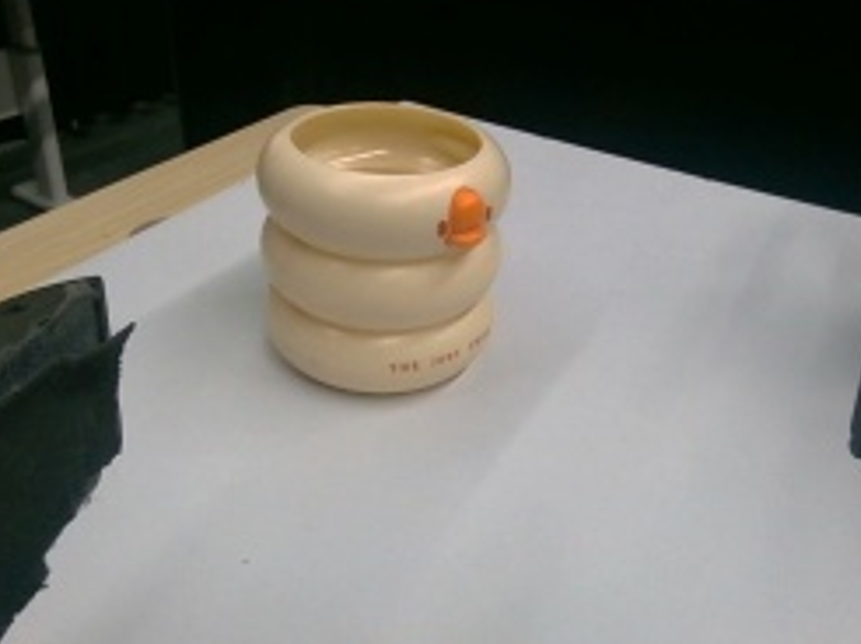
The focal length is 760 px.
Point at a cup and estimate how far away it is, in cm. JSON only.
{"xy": [383, 176], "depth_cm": 27.6}
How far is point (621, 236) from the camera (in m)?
0.454
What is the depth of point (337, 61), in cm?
123.6
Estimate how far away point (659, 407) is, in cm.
32.4
